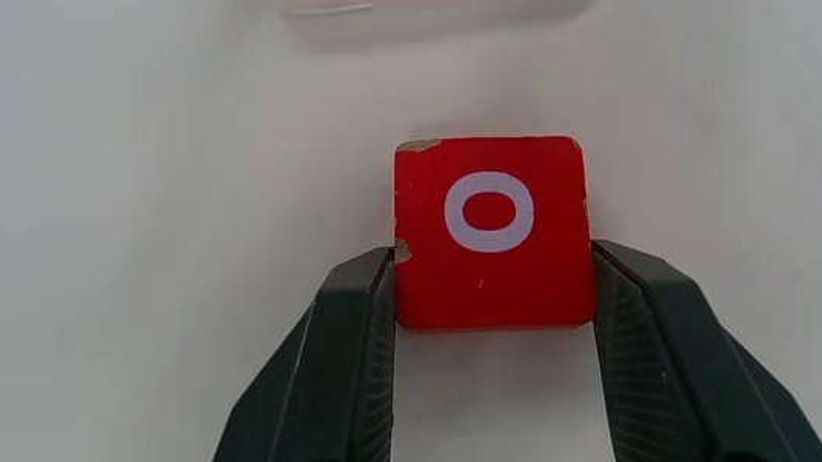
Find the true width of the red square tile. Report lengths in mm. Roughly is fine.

31 millimetres.

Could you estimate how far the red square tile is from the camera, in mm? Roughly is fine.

96 millimetres.

